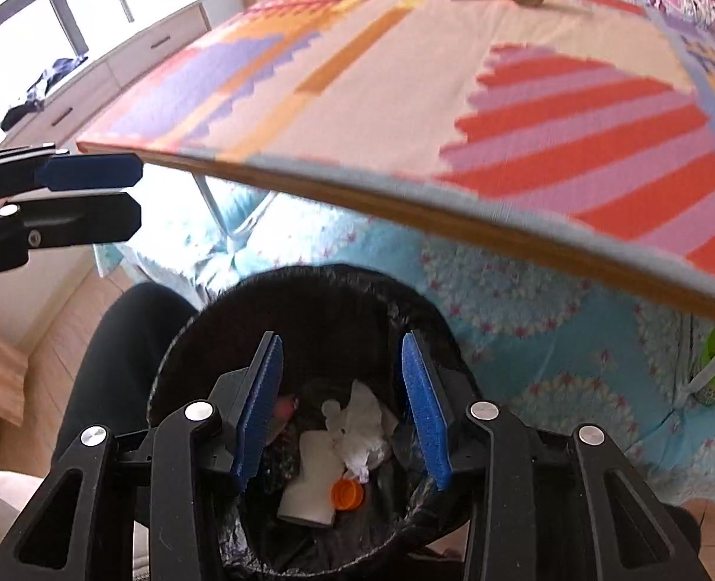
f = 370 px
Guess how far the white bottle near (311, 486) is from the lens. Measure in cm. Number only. 30.8
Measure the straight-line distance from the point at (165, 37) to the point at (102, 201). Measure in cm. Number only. 167.6
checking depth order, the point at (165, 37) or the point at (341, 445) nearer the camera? point at (341, 445)
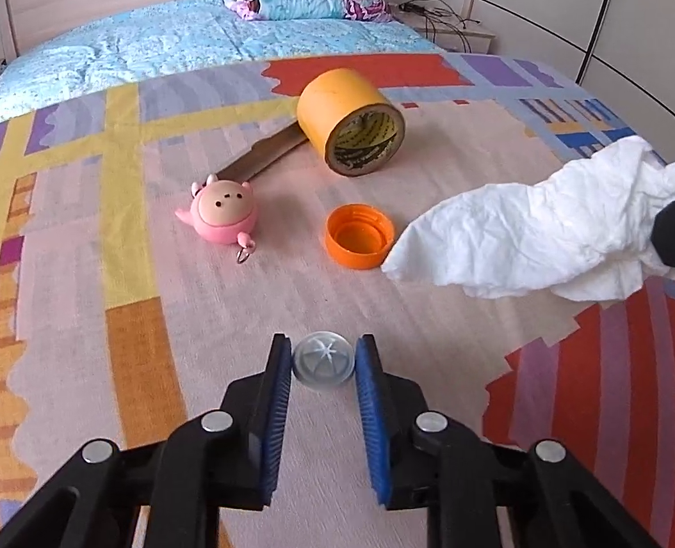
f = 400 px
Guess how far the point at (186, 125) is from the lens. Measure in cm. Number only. 22.4
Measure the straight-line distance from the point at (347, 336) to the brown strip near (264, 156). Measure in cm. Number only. 11.1
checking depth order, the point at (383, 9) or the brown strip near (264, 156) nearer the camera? brown strip near (264, 156)
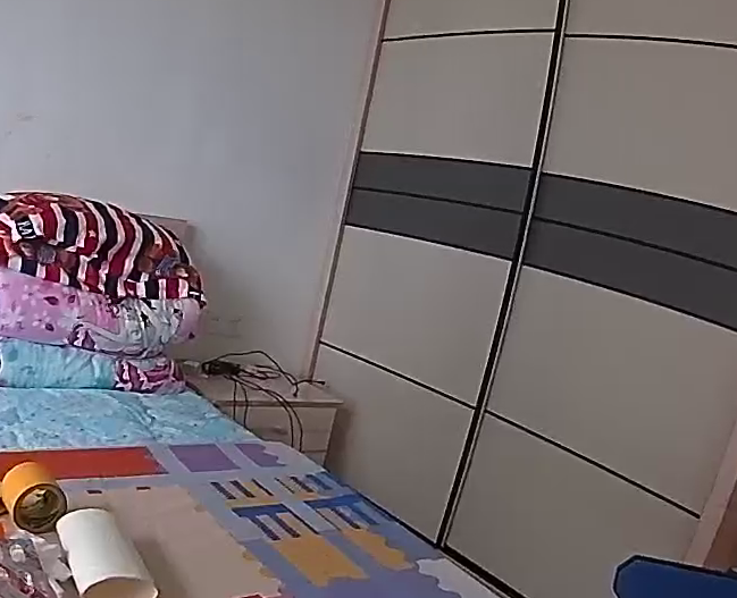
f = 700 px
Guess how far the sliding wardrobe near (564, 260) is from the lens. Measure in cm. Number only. 208.7
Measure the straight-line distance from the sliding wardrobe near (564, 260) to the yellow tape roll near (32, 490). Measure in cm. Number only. 184.2
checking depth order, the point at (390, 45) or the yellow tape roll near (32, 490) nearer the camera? yellow tape roll near (32, 490)
